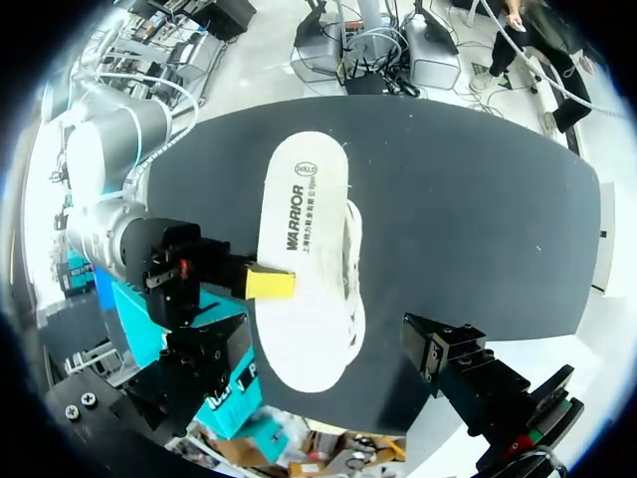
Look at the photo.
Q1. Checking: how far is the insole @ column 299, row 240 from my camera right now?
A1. Around 6.4 in.

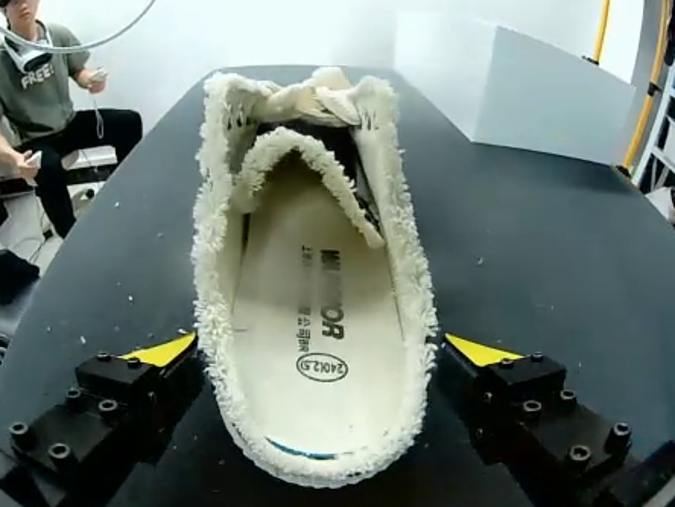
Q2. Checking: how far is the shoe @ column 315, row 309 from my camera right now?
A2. Around 4.9 in.

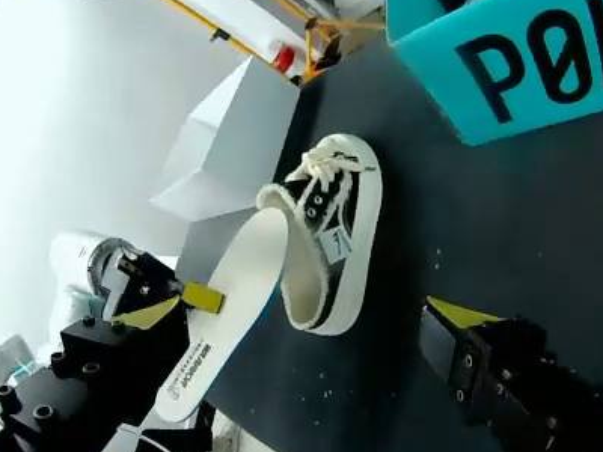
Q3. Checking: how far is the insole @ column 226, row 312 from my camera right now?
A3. Around 11.4 in.

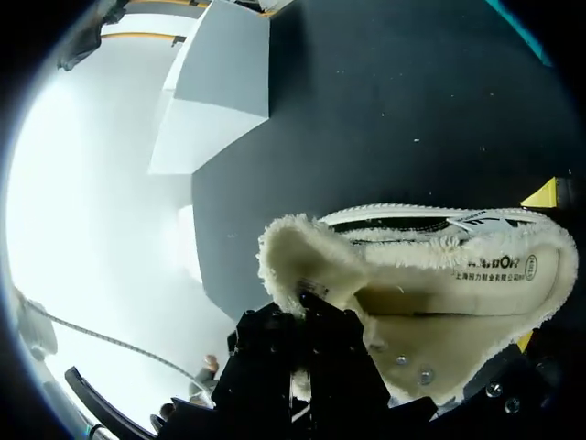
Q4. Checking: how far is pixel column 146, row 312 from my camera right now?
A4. Around 37.0 in.

